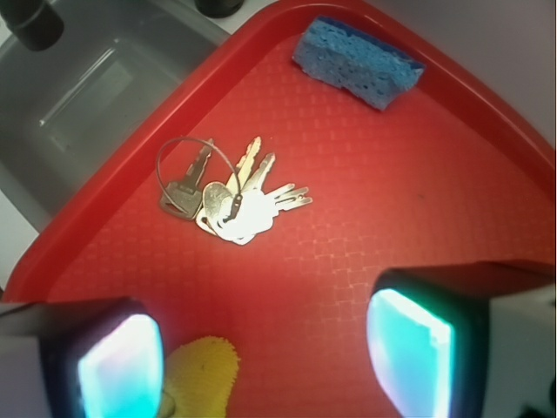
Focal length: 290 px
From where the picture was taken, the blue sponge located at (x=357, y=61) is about 6 inches away.
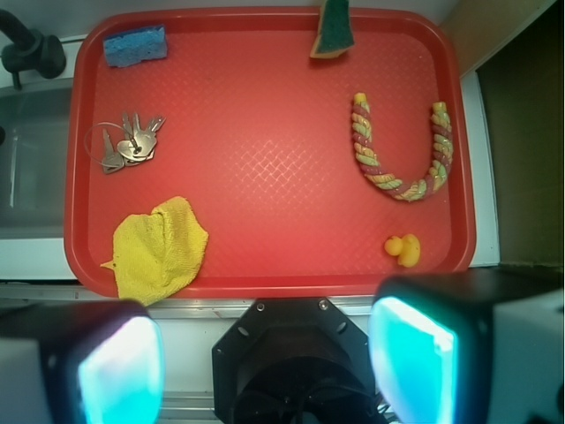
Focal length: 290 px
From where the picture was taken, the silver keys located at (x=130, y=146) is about 11 inches away.
